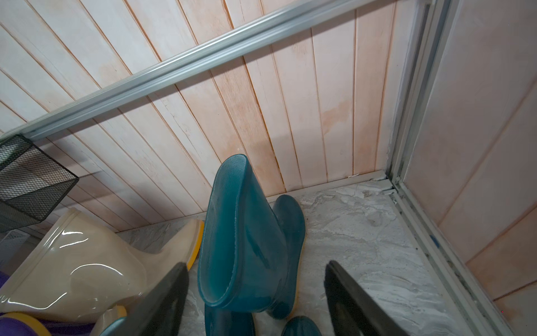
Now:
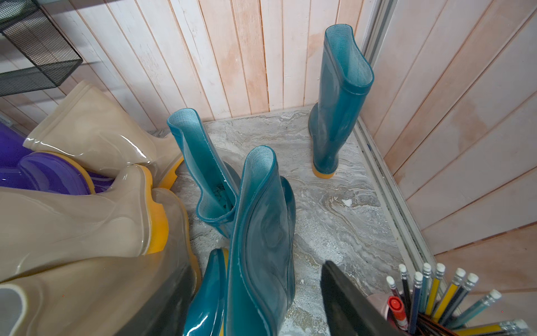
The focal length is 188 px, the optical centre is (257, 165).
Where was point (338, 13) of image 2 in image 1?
[354, 85]
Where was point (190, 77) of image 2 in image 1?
[191, 171]
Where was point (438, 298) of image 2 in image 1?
out of view
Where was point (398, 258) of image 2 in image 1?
out of view
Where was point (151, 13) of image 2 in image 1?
[141, 123]
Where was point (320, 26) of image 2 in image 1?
[333, 101]
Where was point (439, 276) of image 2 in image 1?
out of view
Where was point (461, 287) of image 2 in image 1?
out of view
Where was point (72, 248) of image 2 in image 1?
out of view
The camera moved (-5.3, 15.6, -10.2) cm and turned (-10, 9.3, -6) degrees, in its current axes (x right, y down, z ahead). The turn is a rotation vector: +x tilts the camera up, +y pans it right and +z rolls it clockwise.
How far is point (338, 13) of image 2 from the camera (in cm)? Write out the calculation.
In image 1: (354, 85)
Lens distortion: small, but non-square pixels can throw off triangulation
Depth by eye ≈ 45.1 cm
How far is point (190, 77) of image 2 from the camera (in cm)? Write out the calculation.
In image 1: (191, 171)
Lens distortion: small, but non-square pixels can throw off triangulation
Depth by eye ≈ 57.1 cm
